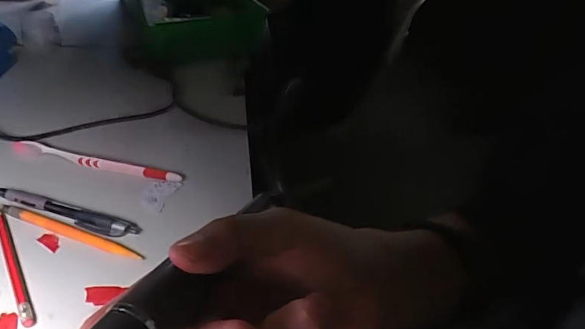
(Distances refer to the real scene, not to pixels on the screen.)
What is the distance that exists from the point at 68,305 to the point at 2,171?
0.181 m

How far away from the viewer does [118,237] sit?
1.123ft

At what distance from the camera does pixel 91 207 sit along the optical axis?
0.370 meters

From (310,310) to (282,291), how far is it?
4.6 cm

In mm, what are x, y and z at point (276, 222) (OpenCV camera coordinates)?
(-8, 28, 206)

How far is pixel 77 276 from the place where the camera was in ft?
1.022

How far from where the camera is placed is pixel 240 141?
1.538ft

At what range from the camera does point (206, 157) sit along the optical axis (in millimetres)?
453

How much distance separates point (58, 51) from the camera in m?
0.632

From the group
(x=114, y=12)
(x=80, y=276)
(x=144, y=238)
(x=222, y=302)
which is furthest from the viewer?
(x=114, y=12)

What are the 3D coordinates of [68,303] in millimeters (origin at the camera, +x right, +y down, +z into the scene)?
(-159, 99, 295)

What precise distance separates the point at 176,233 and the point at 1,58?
0.393m

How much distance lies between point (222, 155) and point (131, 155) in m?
0.093

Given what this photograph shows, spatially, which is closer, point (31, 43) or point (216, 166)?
point (216, 166)

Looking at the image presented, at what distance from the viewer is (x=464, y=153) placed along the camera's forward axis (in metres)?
1.724

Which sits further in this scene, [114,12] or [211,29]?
[114,12]

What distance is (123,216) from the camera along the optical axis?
36.2cm

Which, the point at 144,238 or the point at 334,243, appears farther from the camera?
the point at 144,238

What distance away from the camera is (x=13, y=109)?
0.539 m

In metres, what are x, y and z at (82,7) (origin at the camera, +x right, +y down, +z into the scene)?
(-0.414, -0.309, 0.841)

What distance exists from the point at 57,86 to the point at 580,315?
2.097ft

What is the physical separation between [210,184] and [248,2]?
459 millimetres

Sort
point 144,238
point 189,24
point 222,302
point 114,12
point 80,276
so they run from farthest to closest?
point 114,12
point 189,24
point 144,238
point 80,276
point 222,302
